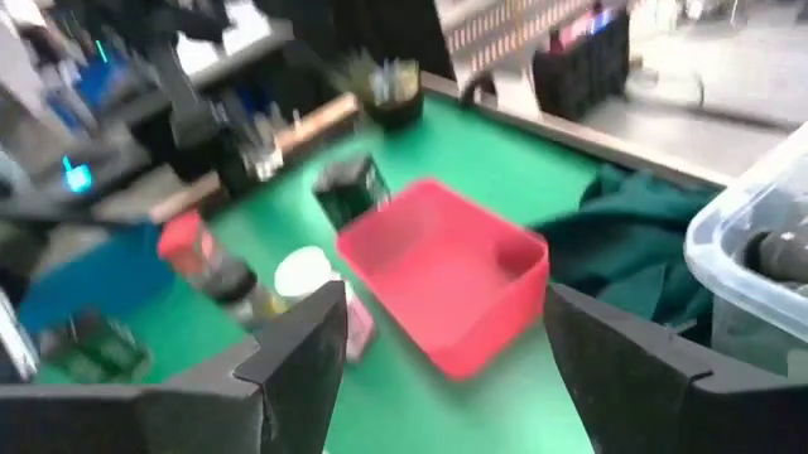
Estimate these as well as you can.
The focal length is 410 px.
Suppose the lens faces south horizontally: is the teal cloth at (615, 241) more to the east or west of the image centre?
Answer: West
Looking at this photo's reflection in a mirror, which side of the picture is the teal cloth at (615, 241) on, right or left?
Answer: Left
